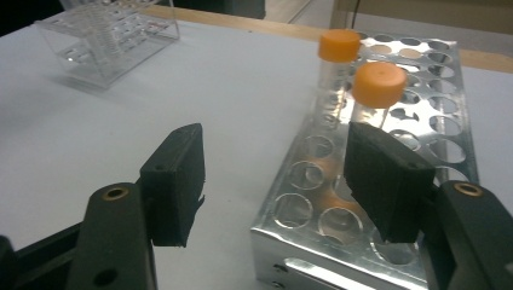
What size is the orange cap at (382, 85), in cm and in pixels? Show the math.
Actual size ≈ 1.9 cm
Opposite edges: (355, 80), (401, 89)
Apparent size = √((401 - 355)² + (89 - 80)²) = 47 px
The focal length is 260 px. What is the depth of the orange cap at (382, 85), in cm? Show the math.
Depth = focal length × actual size / apparent size = 260 × 1.9 / 47 = 10.5 cm
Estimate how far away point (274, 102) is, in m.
0.309
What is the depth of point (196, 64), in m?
0.373
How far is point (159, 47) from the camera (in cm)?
40.7
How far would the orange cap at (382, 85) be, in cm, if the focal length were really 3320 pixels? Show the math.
Depth = focal length × actual size / apparent size = 3320 × 1.9 / 47 = 134.2 cm
